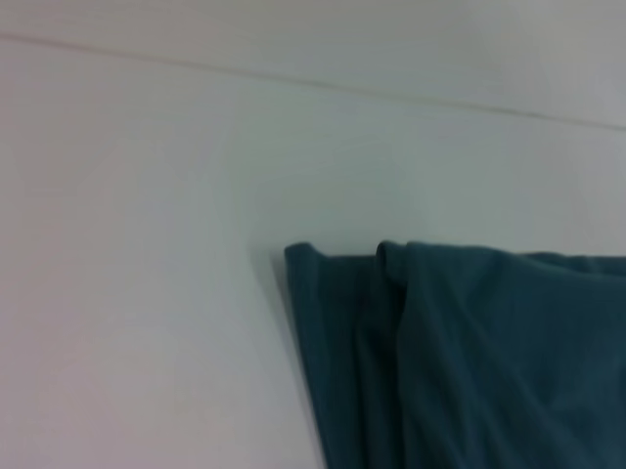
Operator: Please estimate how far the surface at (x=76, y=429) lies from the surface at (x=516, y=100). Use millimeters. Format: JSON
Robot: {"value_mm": 384}
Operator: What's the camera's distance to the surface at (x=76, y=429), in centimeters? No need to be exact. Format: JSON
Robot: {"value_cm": 20}
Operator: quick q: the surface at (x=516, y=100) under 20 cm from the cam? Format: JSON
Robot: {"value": false}
